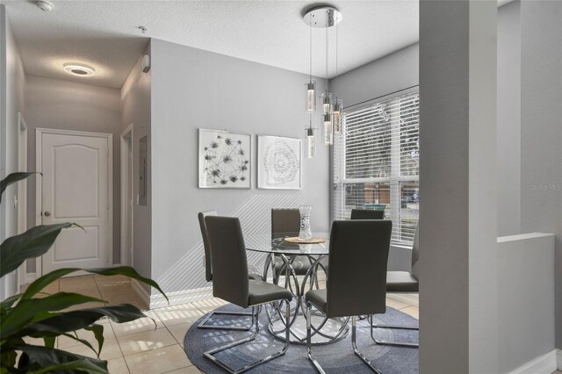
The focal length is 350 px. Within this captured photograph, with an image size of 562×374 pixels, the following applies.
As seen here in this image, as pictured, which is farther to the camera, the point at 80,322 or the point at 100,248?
the point at 100,248

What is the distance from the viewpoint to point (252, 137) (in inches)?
172

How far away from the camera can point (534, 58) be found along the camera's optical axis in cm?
236

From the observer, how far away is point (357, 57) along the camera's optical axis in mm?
4227

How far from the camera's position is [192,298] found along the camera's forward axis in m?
3.87

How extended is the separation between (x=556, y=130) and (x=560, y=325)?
4.01ft

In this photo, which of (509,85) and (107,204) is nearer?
(509,85)

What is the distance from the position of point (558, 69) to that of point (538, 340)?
1671mm

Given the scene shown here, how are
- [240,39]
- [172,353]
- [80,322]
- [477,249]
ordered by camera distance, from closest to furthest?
[80,322] → [477,249] → [172,353] → [240,39]

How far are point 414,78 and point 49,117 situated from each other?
193 inches

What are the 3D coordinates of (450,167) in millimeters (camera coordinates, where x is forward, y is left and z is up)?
(1404, -673, 78)

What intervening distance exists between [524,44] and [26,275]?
237 inches

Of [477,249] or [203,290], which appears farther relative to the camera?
[203,290]

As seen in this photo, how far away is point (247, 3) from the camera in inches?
118

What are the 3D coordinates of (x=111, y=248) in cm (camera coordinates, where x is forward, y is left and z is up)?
(548, 262, -96)

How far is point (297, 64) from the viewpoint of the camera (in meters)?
4.45

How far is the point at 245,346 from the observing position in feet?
8.69

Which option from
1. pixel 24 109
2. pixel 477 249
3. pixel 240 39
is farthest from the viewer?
pixel 24 109

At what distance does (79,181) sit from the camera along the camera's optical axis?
207 inches

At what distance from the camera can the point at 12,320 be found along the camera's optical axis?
0.80 metres

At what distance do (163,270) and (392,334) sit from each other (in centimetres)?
233

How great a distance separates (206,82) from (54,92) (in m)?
2.62

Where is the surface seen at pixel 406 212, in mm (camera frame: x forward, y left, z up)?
(3938, -1389, -278)
